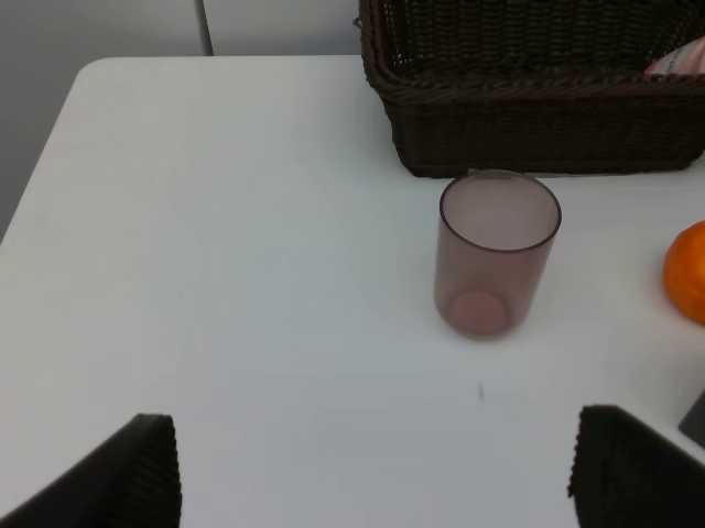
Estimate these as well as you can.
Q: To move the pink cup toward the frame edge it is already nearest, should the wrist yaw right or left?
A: Left
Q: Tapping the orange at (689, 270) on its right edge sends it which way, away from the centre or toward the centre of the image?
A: Toward the centre
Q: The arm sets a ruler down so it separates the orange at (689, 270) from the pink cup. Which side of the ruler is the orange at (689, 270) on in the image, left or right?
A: Right
